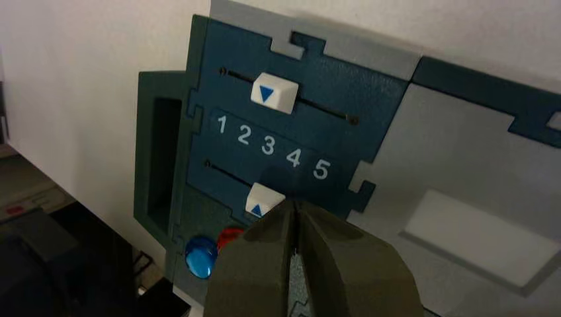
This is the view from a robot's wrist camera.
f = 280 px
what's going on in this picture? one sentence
a dark gripper is held over a board with two white sliders, the numbers 1 to 5, and a blue and a red button.
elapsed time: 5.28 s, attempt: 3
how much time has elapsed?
5.28 s
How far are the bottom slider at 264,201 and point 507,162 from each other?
10.2 centimetres
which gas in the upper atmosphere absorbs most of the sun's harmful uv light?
ozone
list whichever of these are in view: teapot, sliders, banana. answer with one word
sliders
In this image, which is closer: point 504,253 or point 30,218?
point 504,253
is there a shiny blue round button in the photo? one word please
yes
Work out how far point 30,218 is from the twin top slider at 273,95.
33.4 centimetres
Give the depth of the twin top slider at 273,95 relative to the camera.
12.0 centimetres
